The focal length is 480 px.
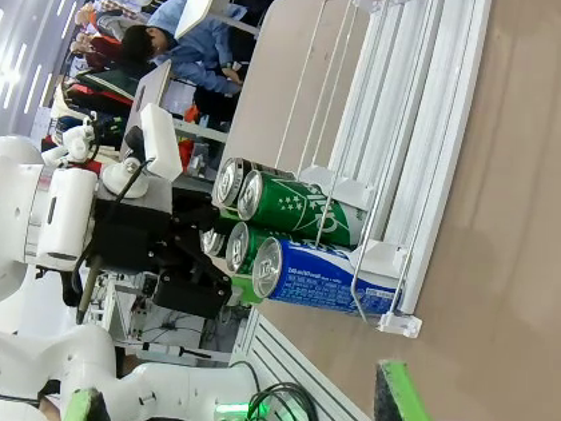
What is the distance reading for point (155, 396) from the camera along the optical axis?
2.769 feet

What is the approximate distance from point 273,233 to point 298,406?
0.466 meters

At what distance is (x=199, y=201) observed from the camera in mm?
492

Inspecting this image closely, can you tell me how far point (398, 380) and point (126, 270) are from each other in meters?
0.327

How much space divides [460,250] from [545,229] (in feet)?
0.290

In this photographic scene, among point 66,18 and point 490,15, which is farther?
point 66,18

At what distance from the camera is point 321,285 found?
397mm

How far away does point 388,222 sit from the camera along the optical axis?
49.2cm

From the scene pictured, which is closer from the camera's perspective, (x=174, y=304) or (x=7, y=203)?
(x=7, y=203)

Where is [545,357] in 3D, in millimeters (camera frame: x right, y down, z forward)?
(188, 100, 297)

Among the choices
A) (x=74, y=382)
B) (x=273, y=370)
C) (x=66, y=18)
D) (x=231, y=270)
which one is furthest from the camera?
(x=66, y=18)

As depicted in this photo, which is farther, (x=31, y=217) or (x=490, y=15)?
(x=490, y=15)

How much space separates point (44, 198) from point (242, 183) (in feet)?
0.723

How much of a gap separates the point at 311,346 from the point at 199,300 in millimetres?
217

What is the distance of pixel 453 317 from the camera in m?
0.387

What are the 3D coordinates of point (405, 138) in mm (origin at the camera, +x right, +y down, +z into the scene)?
(130, -77, 494)

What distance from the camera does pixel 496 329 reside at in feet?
1.128

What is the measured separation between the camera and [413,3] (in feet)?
1.765

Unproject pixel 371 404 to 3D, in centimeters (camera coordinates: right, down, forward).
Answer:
(9.1, 19.0, 44.8)

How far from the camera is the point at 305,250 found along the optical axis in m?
0.400

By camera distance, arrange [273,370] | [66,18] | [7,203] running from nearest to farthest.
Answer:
[7,203] < [273,370] < [66,18]

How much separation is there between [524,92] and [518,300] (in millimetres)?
175

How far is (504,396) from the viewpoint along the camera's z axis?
31.8 centimetres
